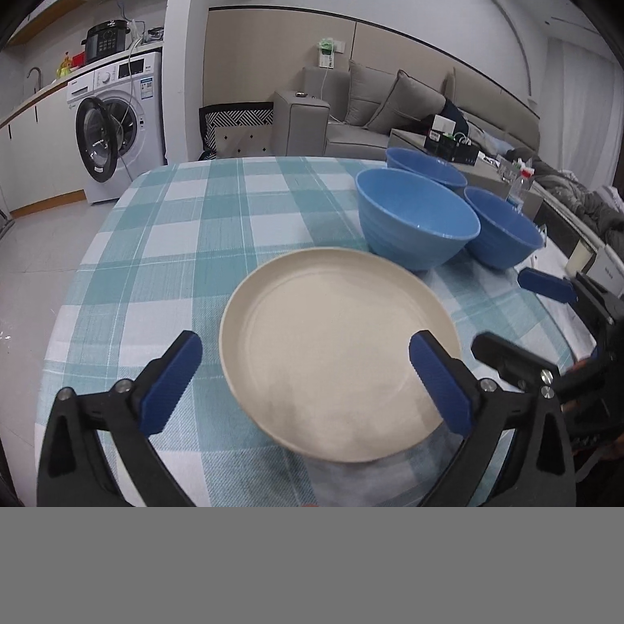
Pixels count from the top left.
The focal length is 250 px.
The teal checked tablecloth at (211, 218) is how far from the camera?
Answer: 340 mm
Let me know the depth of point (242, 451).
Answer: 130 mm
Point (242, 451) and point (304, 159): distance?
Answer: 569 mm
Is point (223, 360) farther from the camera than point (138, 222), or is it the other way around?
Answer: point (138, 222)
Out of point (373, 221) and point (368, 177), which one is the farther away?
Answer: point (368, 177)
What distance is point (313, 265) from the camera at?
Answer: 255 mm
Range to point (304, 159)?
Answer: 565 mm
